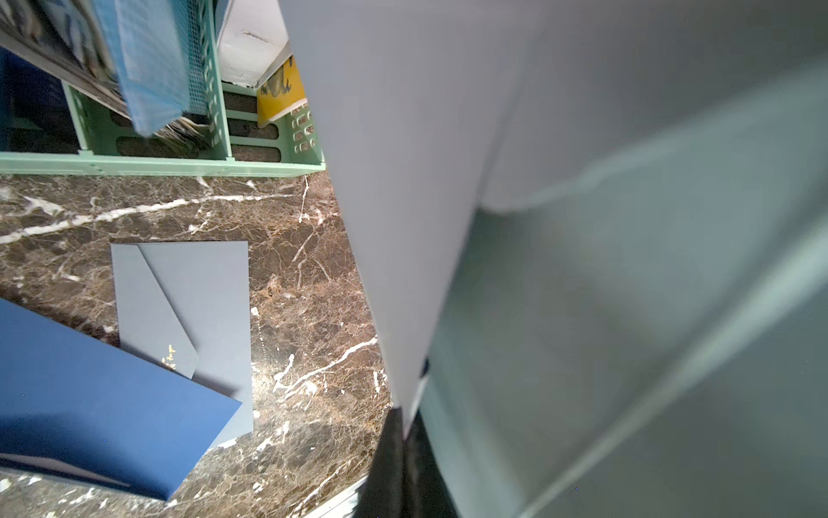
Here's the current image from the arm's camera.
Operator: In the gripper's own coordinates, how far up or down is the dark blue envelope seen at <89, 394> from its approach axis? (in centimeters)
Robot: down 13.0
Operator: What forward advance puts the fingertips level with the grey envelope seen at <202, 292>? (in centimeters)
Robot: 19.5
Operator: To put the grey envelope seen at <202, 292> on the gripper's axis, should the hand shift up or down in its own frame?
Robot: down
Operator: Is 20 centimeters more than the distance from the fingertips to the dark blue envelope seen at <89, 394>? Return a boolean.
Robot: False
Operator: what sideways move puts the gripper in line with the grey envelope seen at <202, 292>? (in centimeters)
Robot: left 21.3
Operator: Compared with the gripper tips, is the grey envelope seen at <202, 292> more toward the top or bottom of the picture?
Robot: Top
